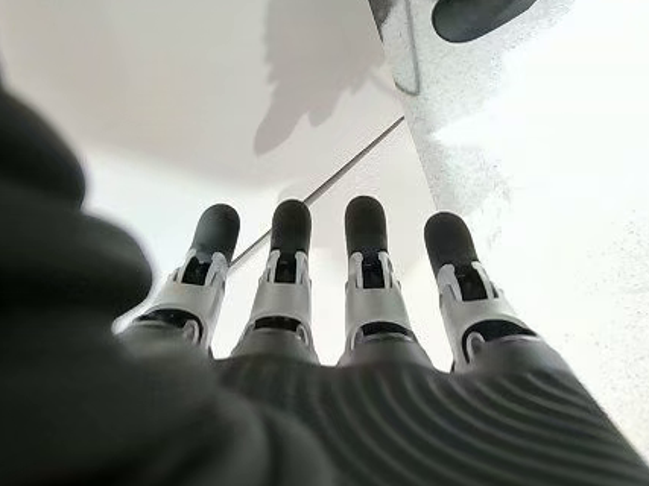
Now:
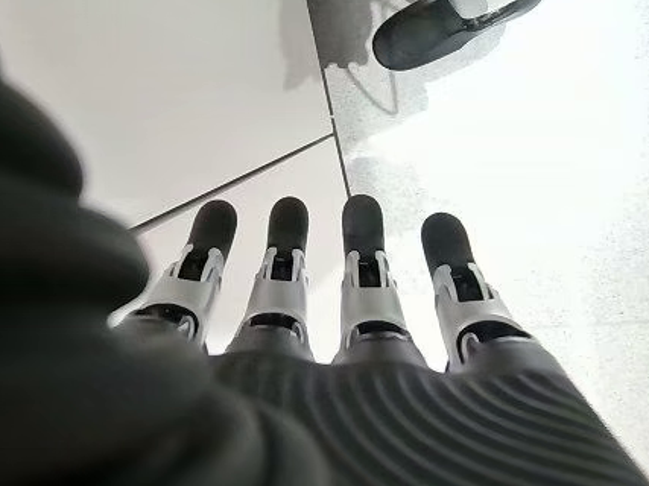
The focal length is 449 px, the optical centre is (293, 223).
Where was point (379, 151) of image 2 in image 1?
[450, 127]
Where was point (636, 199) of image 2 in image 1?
out of view
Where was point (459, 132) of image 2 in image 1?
[535, 96]
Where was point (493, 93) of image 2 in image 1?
[568, 50]
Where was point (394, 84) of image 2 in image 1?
[458, 57]
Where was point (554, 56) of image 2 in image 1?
[632, 2]
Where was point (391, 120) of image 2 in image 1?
[460, 95]
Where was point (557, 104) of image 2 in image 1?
[641, 51]
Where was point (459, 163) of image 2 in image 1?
[538, 128]
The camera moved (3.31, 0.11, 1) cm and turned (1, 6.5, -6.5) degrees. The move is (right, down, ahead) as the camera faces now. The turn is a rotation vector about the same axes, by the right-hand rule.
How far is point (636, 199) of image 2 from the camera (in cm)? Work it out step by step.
Same point in image 1: out of view, so can't triangulate
Depth by eye ~ 49.3 cm
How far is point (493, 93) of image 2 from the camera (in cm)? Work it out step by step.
Same point in image 1: (568, 50)
Lens distortion: small
Corrected for the turn = (568, 50) rotated by (-1, -6.5, 6.5) degrees = (517, 96)
Disparity in x = 517 - 493 = 24 px
Pixels from centre = 517 - 293 = 224 px
Depth = (focal length * move right - pixels from centre * move ahead) / disparity = (449 * 3.31 - 224 * 1) / 24 = (1486.19 - 224) / 24 = 1262.19 / 24 = 52.6 cm
